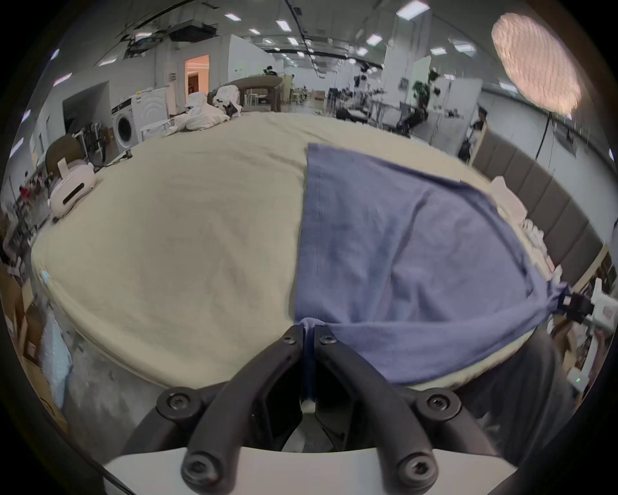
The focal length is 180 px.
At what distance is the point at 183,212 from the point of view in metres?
0.194

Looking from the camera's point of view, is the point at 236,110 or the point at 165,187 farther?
the point at 236,110

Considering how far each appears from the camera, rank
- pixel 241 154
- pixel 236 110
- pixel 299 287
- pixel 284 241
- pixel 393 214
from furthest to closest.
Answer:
1. pixel 236 110
2. pixel 241 154
3. pixel 393 214
4. pixel 284 241
5. pixel 299 287

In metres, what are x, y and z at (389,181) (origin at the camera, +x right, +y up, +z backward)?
(0.148, 0.122, -0.302)

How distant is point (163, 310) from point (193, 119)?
0.730 m

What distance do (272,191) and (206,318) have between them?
0.180 meters

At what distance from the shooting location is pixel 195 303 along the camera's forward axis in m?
0.126

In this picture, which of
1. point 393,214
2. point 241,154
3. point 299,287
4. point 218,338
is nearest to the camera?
point 218,338

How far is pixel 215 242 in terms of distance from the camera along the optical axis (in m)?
0.170

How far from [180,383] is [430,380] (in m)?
0.181

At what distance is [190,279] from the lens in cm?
13.9

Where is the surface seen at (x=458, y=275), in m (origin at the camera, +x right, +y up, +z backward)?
(0.177, -0.032, -0.168)

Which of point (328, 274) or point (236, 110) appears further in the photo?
point (236, 110)

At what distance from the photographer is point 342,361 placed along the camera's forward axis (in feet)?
0.223

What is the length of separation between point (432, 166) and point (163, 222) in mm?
759

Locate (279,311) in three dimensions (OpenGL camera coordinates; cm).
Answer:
(-2.3, -4.9, -13.4)

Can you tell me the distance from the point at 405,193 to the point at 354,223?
15.3 cm

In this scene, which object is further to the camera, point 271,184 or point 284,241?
point 271,184

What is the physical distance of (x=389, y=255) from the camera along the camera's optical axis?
0.173 meters

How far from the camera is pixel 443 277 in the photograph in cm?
16.3

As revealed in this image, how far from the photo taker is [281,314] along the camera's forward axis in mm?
132

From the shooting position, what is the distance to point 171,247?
0.513 ft

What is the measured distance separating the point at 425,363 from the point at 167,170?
0.465 metres
